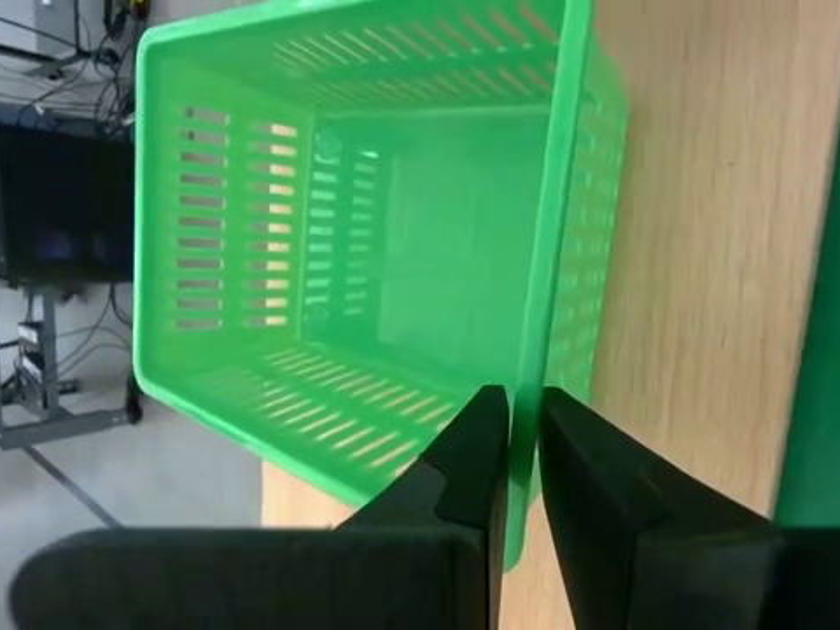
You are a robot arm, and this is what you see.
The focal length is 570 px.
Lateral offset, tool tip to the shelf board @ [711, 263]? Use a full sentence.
The lateral shift required before the jaws line up with the shelf board @ [711, 263] is 0.047m right.
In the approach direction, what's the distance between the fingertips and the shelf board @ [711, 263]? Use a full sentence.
The approach depth from the fingertips to the shelf board @ [711, 263] is about 0.034m.
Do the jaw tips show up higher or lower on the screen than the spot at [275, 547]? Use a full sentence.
The jaw tips are higher in the frame.
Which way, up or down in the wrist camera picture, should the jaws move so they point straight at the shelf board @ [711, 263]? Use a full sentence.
To point right at the shelf board @ [711, 263], the image-frame shift for the gripper is up.
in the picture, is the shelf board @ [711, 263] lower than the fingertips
No.
